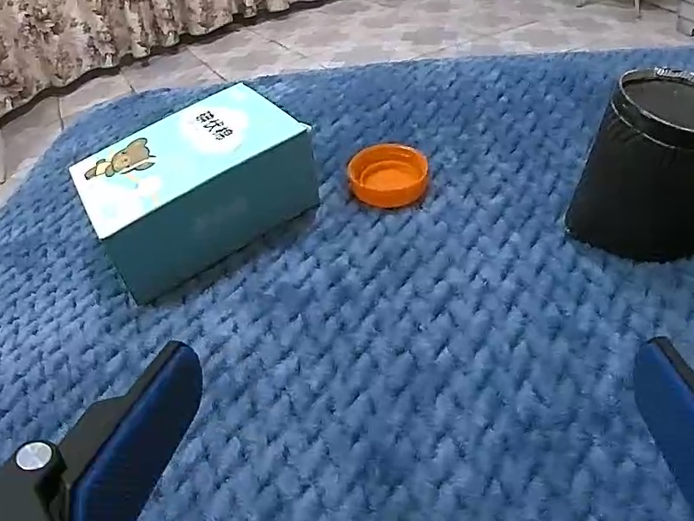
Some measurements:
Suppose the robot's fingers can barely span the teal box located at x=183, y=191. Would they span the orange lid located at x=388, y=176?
yes
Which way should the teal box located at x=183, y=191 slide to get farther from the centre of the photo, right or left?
left
